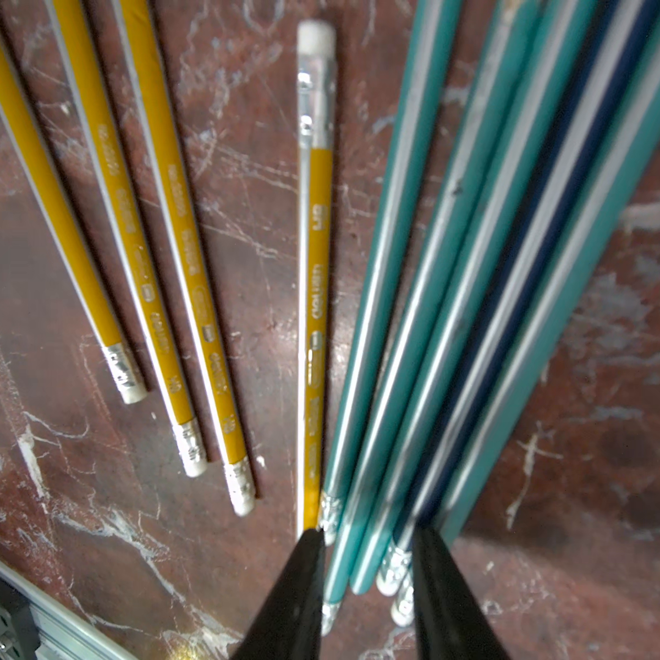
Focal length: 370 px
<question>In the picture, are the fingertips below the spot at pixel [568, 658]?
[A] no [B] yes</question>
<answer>[A] no</answer>
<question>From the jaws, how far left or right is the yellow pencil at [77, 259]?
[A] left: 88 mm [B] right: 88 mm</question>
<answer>[A] left: 88 mm</answer>
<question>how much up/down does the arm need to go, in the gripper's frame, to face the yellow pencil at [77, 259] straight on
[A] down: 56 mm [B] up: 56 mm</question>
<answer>[B] up: 56 mm</answer>
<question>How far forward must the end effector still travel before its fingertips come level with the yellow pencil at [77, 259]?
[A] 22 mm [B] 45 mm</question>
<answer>[B] 45 mm</answer>
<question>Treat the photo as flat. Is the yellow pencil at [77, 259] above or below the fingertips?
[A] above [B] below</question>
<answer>[A] above</answer>
